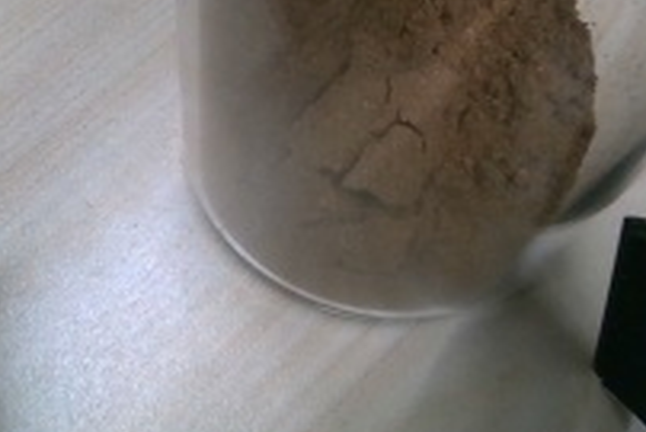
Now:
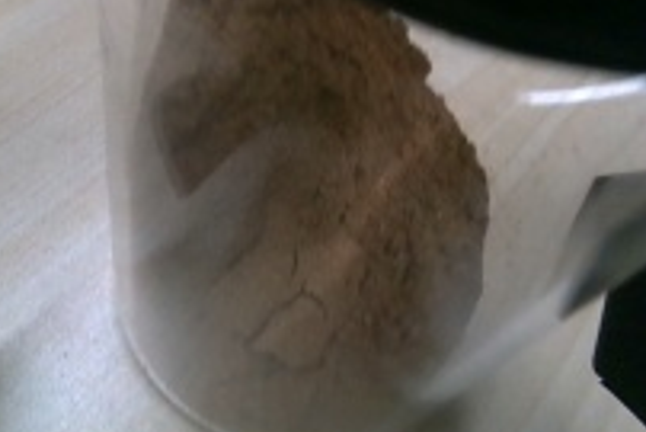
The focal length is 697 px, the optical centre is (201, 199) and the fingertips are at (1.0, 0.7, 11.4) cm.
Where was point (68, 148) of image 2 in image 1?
[127, 19]
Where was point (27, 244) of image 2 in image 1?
[88, 116]
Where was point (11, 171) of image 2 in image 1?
[68, 45]
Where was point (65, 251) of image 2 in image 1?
[129, 122]
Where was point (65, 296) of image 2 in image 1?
[132, 166]
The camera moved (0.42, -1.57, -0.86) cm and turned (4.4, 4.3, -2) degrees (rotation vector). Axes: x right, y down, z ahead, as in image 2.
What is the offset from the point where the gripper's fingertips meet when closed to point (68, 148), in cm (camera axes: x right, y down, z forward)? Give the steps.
Same point in image 1: (127, 19)
Lens distortion: small
With the camera's turn undone = (127, 19) rotated by (-4.4, -4.3, 2) degrees = (81, 70)
Disparity in y = 70 - 148 = -78 px
Pixels from centre = 70 - 199 = -129 px
Depth = (focal length * move down - pixels from centre * move ahead) / disparity = (697 * (-1.57) - (-129) * (-0.86)) / (-78) = (-1094.29 - 110.94) / (-78) = -1205.23 / (-78) = 15.5 cm
Right of the camera = (x - centre x) * depth / focal length = (68 - 201) * 15.5 / 697 = -3.0 cm
Down from the camera = (y - centre y) * depth / focal length = (148 - 199) * 15.5 / 697 = -1.1 cm
Offset = (right, down, depth) - fingertips = (-3.0, -1.1, 15.5) - (1.0, 0.7, 11.4) = (-4.0, -1.8, 4.1) cm
Would the fingertips close on that exact spot? no
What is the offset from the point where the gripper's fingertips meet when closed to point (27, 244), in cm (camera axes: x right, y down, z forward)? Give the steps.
Same point in image 1: (88, 116)
Lens distortion: small
With the camera's turn undone = (88, 116) rotated by (-4.4, -4.3, 2) degrees = (37, 164)
Disparity in y = 164 - 244 = -80 px
Pixels from centre = 164 - 199 = -35 px
Depth = (focal length * move down - pixels from centre * move ahead) / disparity = (697 * (-1.57) - (-35) * (-0.86)) / (-80) = (-1094.29 - 30.1) / (-80) = -1124.39 / (-80) = 14.1 cm
Right of the camera = (x - centre x) * depth / focal length = (27 - 201) * 14.1 / 697 = -3.5 cm
Down from the camera = (y - centre y) * depth / focal length = (244 - 199) * 14.1 / 697 = 0.9 cm
Offset = (right, down, depth) - fingertips = (-3.5, 0.9, 14.1) - (1.0, 0.7, 11.4) = (-4.5, 0.2, 2.7) cm
Would the fingertips close on that exact spot? no
